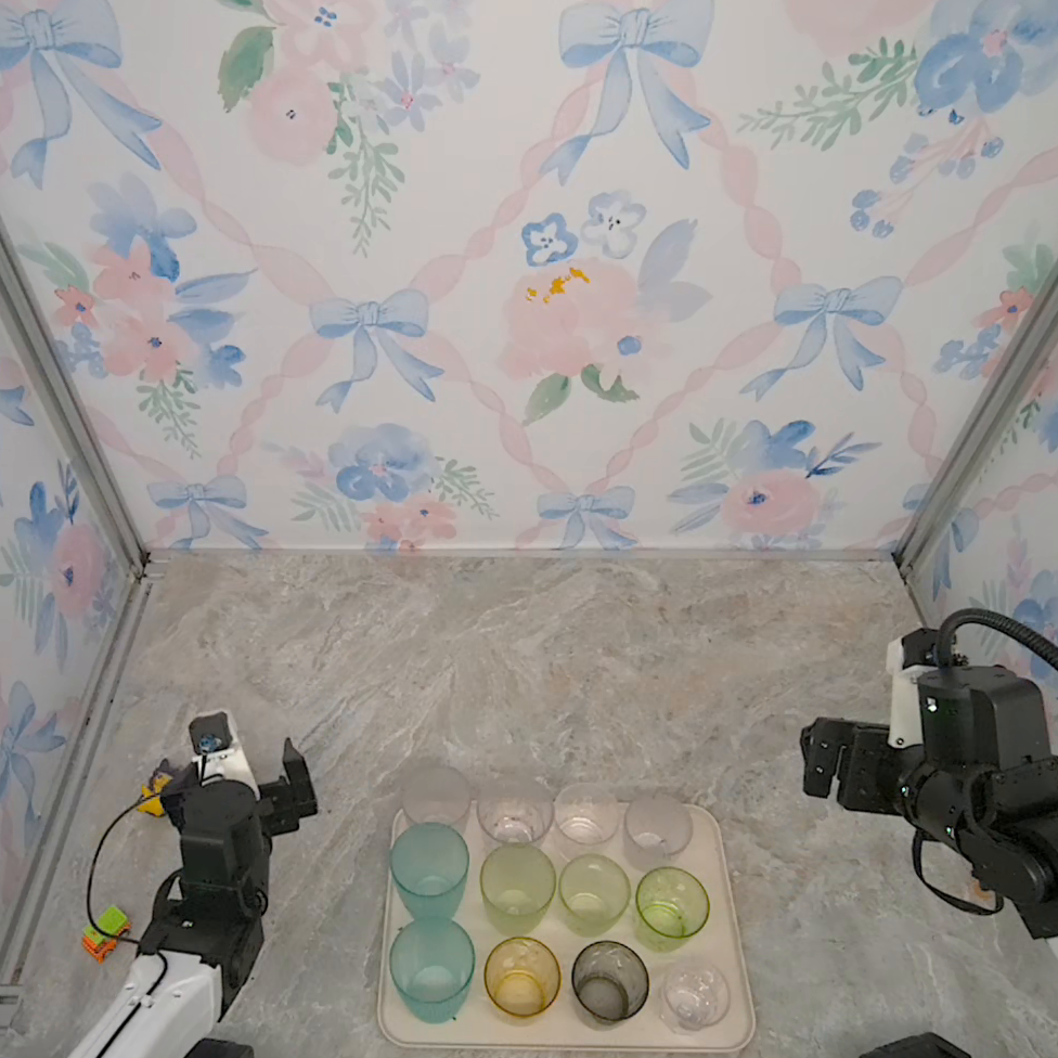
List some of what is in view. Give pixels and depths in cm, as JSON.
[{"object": "clear smooth cup", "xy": [520, 810], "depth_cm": 90.9}, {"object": "yellow amber cup", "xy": [524, 976], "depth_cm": 84.0}, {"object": "clear textured cup", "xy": [441, 798], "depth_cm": 94.7}, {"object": "clear cup", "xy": [714, 762], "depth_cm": 102.1}]
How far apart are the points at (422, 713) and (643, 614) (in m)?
0.36
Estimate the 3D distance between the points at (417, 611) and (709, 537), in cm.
47.5
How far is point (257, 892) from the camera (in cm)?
68.7
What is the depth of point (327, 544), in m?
1.28
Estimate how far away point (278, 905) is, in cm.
89.6
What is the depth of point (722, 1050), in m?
0.80
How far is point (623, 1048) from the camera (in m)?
0.80
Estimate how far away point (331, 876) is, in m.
0.92
